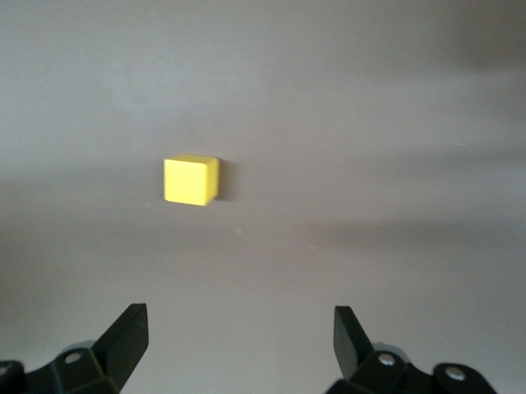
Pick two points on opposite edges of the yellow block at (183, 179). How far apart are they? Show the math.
Physical span ≈ 6.4 cm
Opposite edges: (164, 178), (218, 181)
Span in the image = sqrt((218 - 164)^2 + (181 - 178)^2) = 54 px
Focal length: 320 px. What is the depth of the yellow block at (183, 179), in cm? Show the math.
Depth = focal length * physical span / span in the image = 320 * 6.4 / 54 = 37.9 cm
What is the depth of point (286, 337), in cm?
45.4
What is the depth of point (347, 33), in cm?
34.1
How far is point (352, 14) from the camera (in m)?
0.336
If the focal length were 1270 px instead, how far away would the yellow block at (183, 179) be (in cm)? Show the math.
Depth = focal length * physical span / span in the image = 1270 * 6.4 / 54 = 150.5 cm
